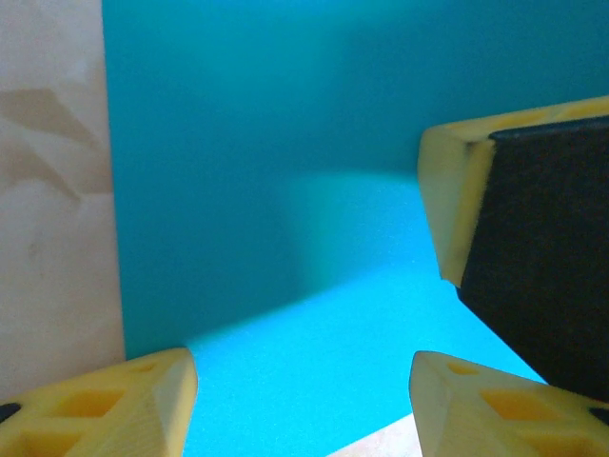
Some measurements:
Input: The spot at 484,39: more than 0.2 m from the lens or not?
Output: no
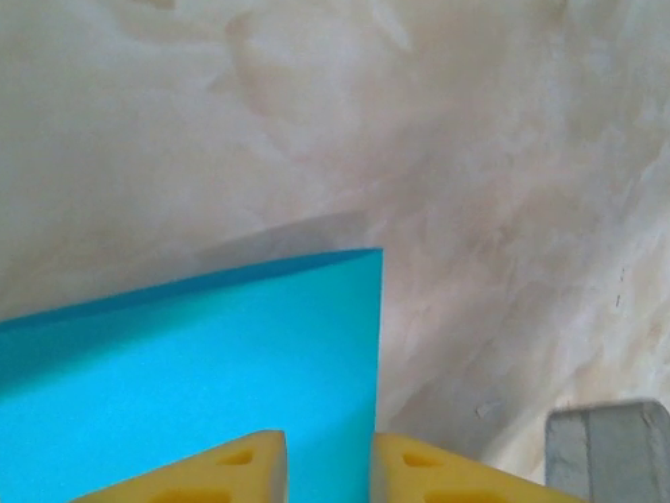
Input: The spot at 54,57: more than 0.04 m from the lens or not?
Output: yes
